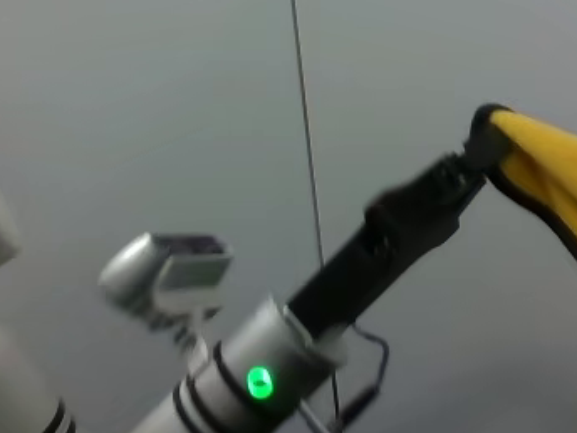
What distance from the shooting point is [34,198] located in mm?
791

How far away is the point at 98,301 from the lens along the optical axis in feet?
2.639

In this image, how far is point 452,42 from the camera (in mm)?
817

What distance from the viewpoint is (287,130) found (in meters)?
0.809

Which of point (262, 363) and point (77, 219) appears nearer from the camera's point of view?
point (262, 363)

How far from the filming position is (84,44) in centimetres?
78.4

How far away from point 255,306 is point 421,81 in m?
0.226

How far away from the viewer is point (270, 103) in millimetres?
805

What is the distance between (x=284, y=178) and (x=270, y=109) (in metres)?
0.056

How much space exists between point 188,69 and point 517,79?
0.882 feet

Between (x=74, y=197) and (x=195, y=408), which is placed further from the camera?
(x=74, y=197)

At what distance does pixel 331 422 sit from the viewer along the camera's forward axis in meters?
0.830

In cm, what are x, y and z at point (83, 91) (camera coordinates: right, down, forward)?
(-15.8, -9.7, 78.8)

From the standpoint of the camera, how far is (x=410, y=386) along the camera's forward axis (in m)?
0.837

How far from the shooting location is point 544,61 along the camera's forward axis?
2.714 feet

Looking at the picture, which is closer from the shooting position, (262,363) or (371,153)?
(262,363)

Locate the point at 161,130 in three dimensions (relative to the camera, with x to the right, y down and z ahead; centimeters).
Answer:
(-9.9, -6.8, 79.8)

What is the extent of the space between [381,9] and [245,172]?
6.72 inches

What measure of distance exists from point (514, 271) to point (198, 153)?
0.277 metres

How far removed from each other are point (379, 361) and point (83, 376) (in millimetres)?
234

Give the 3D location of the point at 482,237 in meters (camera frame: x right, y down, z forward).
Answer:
(0.160, 0.017, 0.834)
